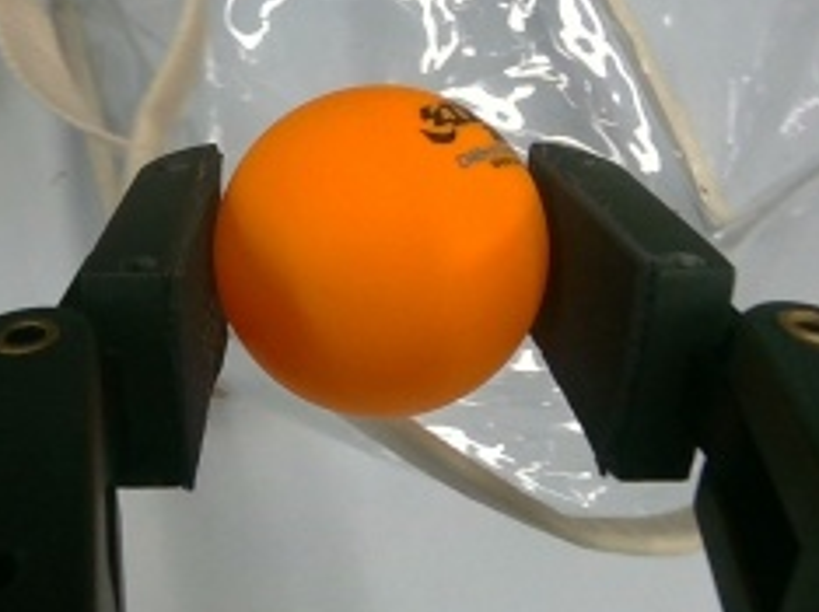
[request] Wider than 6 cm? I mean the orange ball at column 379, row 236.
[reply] no
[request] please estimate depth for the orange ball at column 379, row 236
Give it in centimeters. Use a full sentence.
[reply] Relative to the camera, the orange ball at column 379, row 236 sits at a depth of 8.9 cm.
